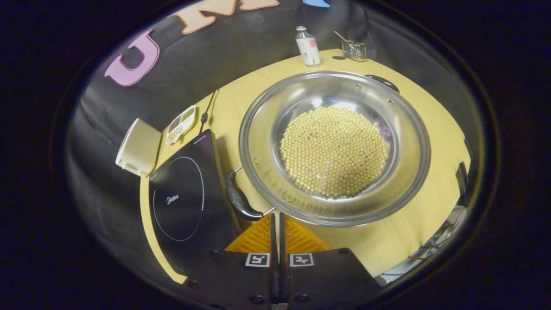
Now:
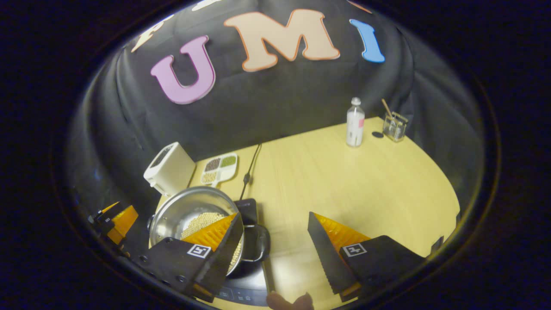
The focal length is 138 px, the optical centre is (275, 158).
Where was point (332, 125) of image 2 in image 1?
[290, 57]
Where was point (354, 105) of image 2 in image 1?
[300, 31]
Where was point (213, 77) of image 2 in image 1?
[157, 51]
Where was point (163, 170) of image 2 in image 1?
[128, 148]
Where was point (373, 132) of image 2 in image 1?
[333, 56]
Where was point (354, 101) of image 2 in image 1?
[299, 28]
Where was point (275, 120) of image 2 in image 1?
[225, 64]
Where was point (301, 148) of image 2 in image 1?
[258, 80]
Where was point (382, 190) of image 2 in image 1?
hidden
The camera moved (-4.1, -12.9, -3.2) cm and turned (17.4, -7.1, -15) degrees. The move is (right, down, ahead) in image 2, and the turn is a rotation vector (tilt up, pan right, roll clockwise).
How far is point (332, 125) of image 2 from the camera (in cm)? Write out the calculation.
In image 1: (290, 57)
Lens distortion: too large to triangulate
Estimated depth ≈ 57.7 cm
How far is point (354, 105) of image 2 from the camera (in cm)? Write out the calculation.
In image 1: (300, 31)
Lens distortion: too large to triangulate
Estimated depth ≈ 35.7 cm
